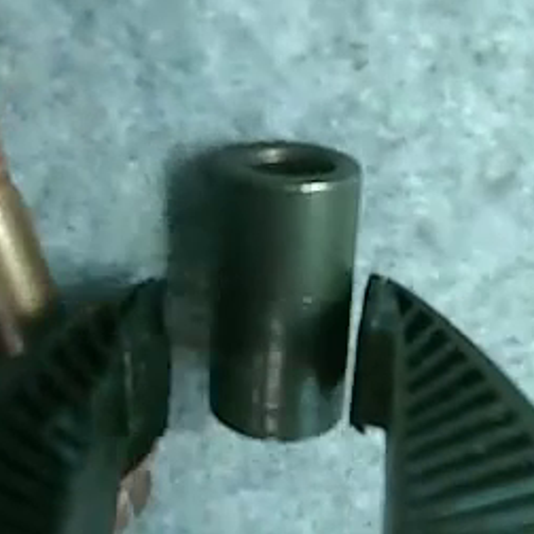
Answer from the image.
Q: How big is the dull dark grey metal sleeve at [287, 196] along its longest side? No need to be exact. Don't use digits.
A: Four centimetres.
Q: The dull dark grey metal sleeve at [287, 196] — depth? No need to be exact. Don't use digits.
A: Eleven centimetres.
